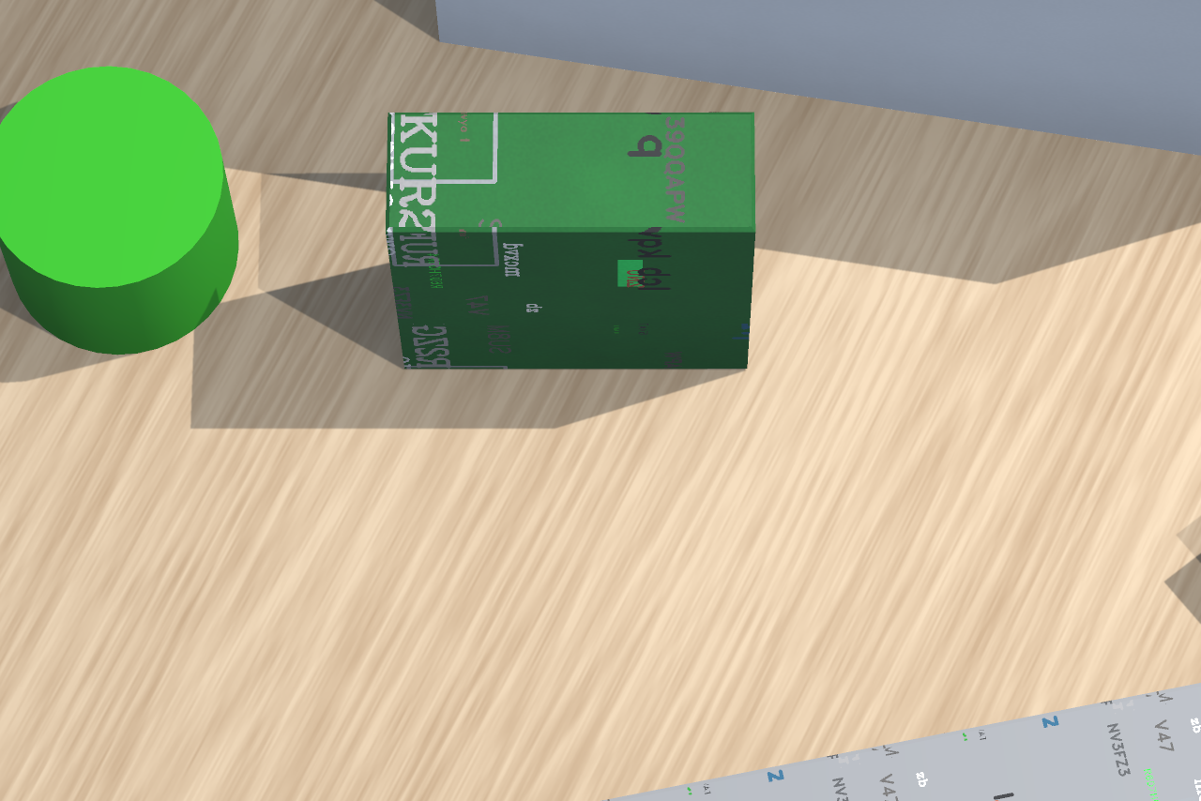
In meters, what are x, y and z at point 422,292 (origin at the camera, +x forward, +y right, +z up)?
(0.936, -0.036, 0.022)

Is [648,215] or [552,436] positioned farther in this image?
[552,436]

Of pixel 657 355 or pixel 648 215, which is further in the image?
pixel 657 355

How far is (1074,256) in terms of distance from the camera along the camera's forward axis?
3.236 feet

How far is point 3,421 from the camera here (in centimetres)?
97.6

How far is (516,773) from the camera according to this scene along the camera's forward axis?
948 millimetres

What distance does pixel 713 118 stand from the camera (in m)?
0.912

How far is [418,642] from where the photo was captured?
3.143 ft

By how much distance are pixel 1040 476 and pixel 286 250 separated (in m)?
0.168

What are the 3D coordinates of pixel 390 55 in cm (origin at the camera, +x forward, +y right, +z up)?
(100.4, -4.6, 7.5)

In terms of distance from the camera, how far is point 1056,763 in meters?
0.920

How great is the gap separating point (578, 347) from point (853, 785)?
114mm

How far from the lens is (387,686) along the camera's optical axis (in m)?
0.955

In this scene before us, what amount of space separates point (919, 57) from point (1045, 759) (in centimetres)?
15.5

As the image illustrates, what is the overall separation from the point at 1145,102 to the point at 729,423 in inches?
4.38

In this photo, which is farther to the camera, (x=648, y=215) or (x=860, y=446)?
(x=860, y=446)

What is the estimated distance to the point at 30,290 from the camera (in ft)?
3.157
